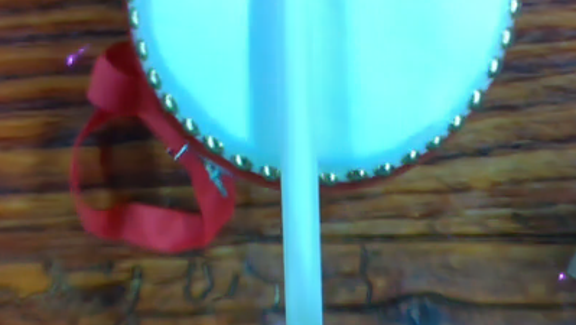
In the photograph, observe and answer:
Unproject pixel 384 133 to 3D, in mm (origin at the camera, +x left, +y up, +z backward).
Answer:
(-40, 12, -271)

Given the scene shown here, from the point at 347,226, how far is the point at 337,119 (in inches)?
5.17

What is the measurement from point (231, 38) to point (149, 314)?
0.199 meters

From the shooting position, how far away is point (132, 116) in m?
0.379

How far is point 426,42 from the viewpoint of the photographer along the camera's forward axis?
0.871 feet

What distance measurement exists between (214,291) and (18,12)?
19.5cm

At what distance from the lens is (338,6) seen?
0.263 m

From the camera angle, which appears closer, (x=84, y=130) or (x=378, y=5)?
(x=378, y=5)

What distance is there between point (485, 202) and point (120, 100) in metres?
0.217

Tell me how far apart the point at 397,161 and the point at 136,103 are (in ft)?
0.503

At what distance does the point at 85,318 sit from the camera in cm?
39.1

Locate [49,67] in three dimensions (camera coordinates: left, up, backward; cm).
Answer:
(13.6, 5.4, -37.9)

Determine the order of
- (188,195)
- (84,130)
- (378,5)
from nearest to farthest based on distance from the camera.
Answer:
1. (378,5)
2. (84,130)
3. (188,195)

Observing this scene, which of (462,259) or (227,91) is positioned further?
(462,259)

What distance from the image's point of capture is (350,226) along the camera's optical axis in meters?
0.386

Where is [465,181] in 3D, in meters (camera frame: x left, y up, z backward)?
(-0.105, -0.011, -0.384)

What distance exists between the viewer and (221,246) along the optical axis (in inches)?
15.25

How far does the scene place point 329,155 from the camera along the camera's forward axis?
0.891 feet

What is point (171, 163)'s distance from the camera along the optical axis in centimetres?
38.2

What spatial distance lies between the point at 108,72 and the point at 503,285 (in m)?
0.257

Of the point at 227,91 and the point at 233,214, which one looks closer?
the point at 227,91

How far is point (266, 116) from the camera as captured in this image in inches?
10.55

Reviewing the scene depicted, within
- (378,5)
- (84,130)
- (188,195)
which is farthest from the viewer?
(188,195)
